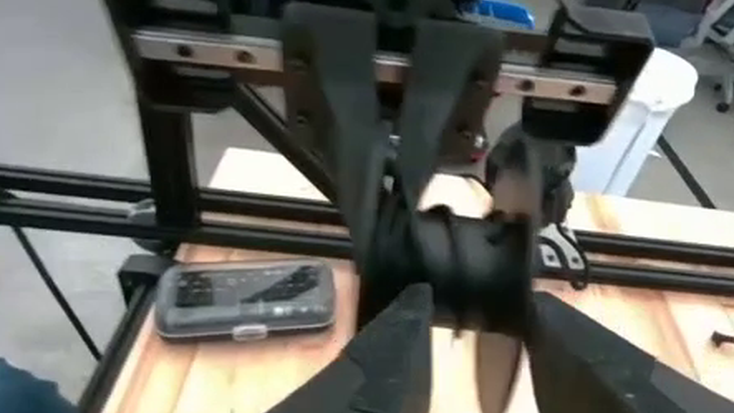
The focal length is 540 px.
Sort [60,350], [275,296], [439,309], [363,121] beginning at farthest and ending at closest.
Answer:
[60,350] → [275,296] → [363,121] → [439,309]

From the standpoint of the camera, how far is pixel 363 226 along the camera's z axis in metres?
0.13

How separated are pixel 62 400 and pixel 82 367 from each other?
2.762 ft

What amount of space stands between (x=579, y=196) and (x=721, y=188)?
207.6 cm

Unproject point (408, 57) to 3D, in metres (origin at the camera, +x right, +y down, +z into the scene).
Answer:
(0.014, -0.049, 0.176)

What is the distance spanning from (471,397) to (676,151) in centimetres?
259.1

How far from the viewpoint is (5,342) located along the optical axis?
1369 millimetres

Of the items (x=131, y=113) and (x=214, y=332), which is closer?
(x=214, y=332)

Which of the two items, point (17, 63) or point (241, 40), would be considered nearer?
point (241, 40)

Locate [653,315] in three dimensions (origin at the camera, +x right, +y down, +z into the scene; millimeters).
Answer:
(324, 124, 567)

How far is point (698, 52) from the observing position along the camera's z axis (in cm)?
329.5

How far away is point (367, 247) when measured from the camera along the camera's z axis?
0.432ft

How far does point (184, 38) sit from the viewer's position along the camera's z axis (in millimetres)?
183

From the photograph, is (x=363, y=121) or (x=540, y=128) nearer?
(x=363, y=121)

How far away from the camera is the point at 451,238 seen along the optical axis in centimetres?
13.0

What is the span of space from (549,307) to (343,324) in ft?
1.46

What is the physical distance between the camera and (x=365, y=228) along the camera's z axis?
5.25 inches

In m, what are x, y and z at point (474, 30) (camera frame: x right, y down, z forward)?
(0.034, -0.054, 0.163)

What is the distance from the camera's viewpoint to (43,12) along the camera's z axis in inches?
109.85

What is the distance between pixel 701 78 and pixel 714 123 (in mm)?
526

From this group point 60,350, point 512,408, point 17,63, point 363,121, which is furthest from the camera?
point 17,63

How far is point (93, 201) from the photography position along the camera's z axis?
0.62m

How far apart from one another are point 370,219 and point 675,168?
8.931 feet
